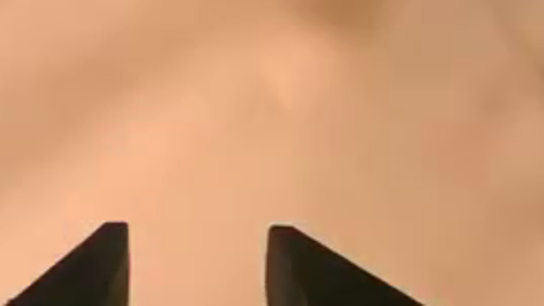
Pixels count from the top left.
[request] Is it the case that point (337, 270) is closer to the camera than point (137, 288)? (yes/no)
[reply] yes
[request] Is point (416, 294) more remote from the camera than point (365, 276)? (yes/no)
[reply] yes
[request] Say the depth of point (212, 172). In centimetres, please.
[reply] 31.6
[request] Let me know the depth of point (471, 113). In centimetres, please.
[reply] 41.1
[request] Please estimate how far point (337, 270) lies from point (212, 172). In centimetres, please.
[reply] 22.9
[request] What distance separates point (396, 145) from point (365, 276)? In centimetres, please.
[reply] 28.8
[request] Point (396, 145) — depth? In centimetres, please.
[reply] 37.3
